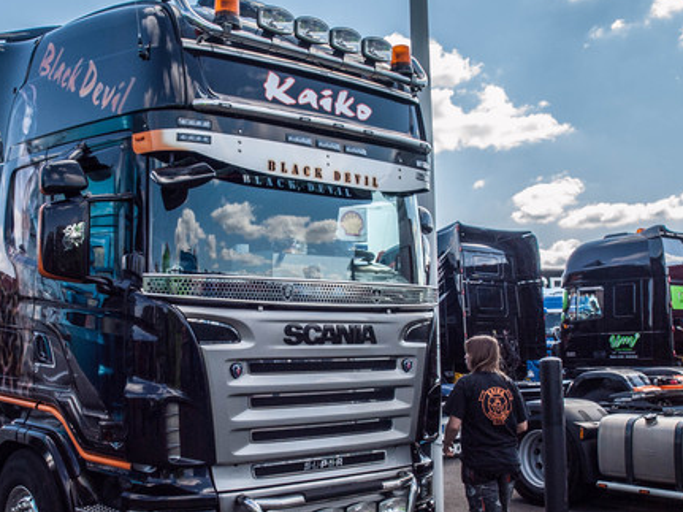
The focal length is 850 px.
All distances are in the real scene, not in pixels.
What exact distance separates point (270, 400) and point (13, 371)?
2015mm

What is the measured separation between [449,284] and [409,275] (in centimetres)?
866

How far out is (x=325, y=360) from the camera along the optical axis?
499cm

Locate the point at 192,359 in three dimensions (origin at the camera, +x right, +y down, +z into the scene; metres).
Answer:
(-0.79, 0.55, 4.49)

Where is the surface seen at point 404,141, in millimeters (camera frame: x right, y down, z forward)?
(442, -794, 5917)

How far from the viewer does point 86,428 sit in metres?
4.83

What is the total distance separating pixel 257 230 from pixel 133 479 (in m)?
1.56

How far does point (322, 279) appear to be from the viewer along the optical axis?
5135 millimetres

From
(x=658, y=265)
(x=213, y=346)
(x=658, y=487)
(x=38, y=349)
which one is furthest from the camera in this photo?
(x=658, y=265)

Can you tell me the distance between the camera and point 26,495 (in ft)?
17.3

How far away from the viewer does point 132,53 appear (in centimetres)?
510

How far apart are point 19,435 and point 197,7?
295cm

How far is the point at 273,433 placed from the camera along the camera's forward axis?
4.80 m

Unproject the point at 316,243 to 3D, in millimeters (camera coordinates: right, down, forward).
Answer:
(-157, -78, 5243)

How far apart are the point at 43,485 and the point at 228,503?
1.30m

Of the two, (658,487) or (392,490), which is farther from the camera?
(658,487)

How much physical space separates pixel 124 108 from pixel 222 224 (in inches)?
35.9

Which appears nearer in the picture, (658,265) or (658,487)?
(658,487)

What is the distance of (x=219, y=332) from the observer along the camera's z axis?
459 centimetres

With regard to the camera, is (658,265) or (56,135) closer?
(56,135)

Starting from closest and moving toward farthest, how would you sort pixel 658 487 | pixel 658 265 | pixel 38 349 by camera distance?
pixel 38 349
pixel 658 487
pixel 658 265

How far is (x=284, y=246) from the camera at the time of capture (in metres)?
5.08

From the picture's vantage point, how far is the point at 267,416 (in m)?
4.74
